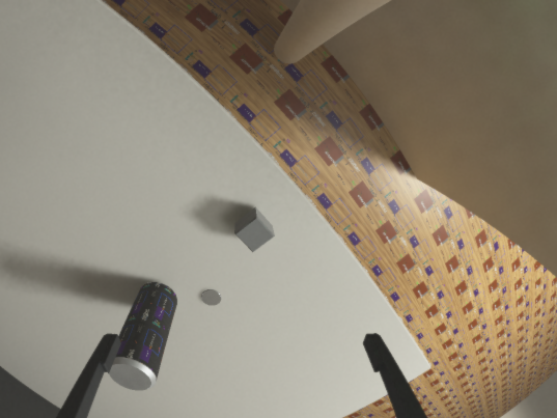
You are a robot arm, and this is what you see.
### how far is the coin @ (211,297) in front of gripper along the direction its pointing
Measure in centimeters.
Around 22.4 cm.

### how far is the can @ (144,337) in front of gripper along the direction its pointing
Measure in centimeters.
Around 12.8 cm.

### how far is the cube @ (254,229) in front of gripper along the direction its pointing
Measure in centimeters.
Around 19.6 cm.

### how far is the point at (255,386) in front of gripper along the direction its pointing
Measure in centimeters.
Around 22.7 cm.

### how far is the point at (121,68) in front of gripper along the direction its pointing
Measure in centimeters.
Around 22.4 cm.

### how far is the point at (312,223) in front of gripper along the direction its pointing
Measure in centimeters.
Around 22.5 cm.

